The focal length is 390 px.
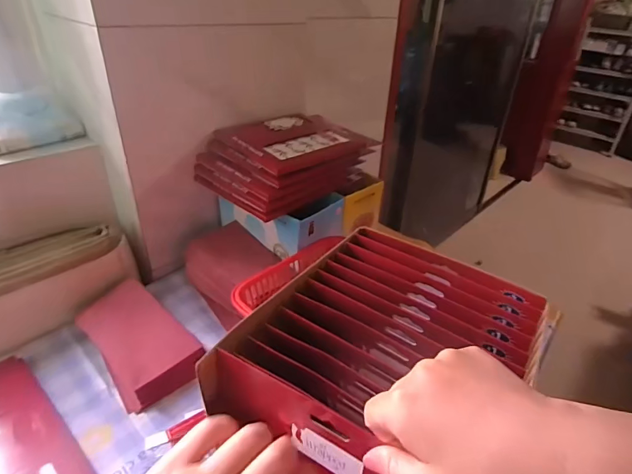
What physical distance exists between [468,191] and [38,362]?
7.735 ft

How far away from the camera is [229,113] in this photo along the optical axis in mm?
688

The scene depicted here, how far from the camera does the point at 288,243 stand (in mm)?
645

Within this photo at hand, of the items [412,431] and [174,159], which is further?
[174,159]

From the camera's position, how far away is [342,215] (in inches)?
26.81

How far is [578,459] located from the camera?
16.9 cm

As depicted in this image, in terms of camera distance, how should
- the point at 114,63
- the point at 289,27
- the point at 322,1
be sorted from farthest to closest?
the point at 322,1 > the point at 289,27 > the point at 114,63

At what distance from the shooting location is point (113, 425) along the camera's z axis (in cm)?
50.7

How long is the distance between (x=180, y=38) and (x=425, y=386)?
1.942ft

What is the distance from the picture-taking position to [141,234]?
0.692 meters

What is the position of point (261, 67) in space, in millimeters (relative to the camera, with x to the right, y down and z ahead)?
(-96, -307, 687)

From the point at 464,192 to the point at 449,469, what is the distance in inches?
96.81

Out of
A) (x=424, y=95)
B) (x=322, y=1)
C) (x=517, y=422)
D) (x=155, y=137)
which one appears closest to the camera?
(x=517, y=422)

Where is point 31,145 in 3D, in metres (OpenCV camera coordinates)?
(-0.432, -0.144, 0.621)

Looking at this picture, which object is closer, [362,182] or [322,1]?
[362,182]

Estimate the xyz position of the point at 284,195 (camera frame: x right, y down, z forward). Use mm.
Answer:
(-45, -64, 589)

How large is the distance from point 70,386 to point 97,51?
443 mm

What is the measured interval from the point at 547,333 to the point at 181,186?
2.182 ft

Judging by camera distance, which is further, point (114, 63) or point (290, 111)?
point (290, 111)

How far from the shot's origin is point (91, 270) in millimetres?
625

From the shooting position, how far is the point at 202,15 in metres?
0.591

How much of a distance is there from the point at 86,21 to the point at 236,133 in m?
0.246

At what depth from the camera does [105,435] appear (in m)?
0.497
